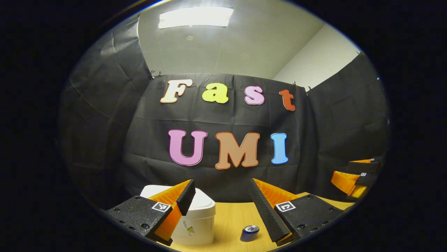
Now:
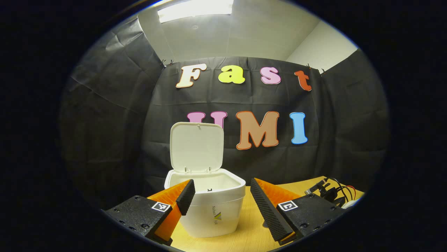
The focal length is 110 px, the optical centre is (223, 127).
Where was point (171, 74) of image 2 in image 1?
[158, 86]
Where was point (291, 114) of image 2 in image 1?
[272, 135]
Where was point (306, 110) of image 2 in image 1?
[288, 130]
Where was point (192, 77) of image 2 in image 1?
[176, 92]
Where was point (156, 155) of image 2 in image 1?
[136, 167]
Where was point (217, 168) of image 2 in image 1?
hidden
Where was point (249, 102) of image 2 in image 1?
[230, 122]
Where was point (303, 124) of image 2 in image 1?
[284, 144]
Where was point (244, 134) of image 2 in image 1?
[224, 155]
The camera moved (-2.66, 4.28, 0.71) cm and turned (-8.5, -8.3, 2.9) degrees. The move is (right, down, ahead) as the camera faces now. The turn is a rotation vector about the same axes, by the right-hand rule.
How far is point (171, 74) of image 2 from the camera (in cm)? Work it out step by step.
In image 1: (158, 86)
Lens distortion: too large to triangulate
Estimated depth ≈ 86.9 cm
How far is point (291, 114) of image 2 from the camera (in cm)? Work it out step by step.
In image 1: (272, 135)
Lens distortion: too large to triangulate
Estimated depth ≈ 70.3 cm
